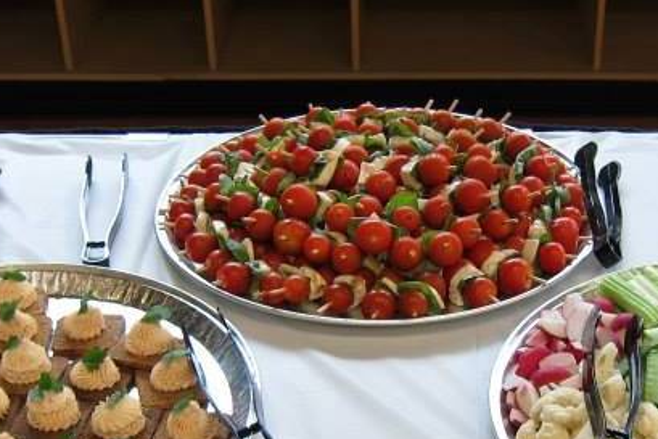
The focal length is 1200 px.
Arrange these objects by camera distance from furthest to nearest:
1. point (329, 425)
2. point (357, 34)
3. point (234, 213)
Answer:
1. point (357, 34)
2. point (234, 213)
3. point (329, 425)

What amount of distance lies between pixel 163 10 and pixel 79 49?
1.32ft

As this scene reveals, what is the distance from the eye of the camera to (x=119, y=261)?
158cm

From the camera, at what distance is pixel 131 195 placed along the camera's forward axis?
1745 mm

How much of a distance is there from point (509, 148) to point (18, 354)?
765mm

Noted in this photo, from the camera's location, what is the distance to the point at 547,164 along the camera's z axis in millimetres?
1684

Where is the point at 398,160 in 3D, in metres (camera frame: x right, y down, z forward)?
(0.09, -0.08, 1.62)

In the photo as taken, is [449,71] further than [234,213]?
Yes

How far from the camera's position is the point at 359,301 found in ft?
4.70

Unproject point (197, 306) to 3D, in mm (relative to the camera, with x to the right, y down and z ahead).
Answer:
(-157, 105, 1453)

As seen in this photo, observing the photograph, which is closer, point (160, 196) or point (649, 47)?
point (160, 196)

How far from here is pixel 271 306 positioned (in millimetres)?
1442

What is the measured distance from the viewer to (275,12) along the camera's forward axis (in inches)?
155

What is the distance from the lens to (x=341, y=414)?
4.17 ft

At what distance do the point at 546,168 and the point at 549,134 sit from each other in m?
0.23

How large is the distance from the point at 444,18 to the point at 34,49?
49.6 inches

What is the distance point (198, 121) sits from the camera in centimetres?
366

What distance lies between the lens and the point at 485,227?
1.53m

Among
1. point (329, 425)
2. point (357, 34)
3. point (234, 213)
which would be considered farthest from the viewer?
point (357, 34)

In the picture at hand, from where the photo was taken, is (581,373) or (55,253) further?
(55,253)

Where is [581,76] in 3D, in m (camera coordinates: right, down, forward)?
(0.74, -0.42, 3.52)

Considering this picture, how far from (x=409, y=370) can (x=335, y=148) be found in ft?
1.38

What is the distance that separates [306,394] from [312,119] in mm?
576
